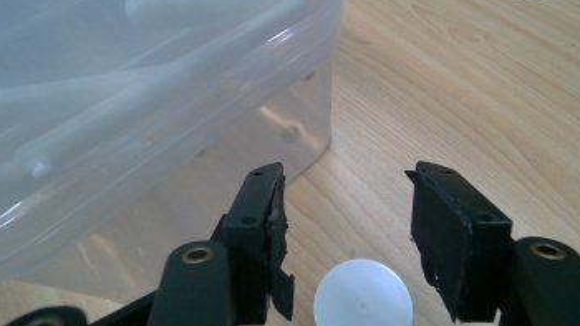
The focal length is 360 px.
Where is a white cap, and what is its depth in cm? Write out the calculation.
Position in the image: (363, 306)
Endpoints: (314, 311), (413, 311)
Size in pixels = 413 - 314 = 99 px
Actual size ≈ 4.0 cm
Distance from the camera = focal length * actual size / size in pixels = 360 * 4.0 / 99 = 14.5 cm
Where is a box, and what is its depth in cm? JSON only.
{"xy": [133, 108], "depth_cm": 11.5}
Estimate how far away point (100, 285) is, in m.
0.17
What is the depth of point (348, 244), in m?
0.21
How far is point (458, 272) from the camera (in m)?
0.07
